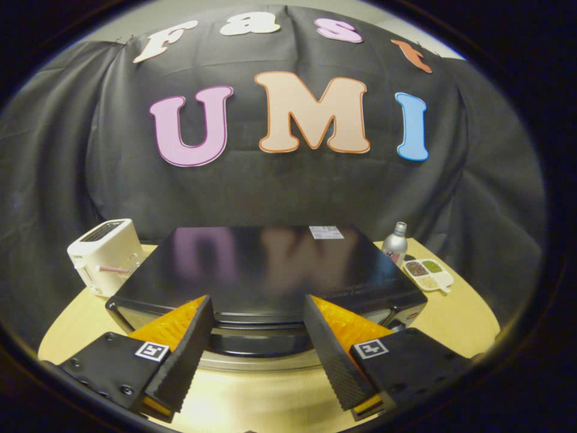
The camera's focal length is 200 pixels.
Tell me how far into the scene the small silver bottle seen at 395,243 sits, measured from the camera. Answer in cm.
40.4 cm

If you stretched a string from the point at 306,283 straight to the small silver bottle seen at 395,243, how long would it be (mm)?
312 mm

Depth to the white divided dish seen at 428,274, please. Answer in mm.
450 mm

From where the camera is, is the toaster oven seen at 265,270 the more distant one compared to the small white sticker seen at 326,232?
no

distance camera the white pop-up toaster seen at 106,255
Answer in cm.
27.9 cm

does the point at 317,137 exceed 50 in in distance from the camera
no

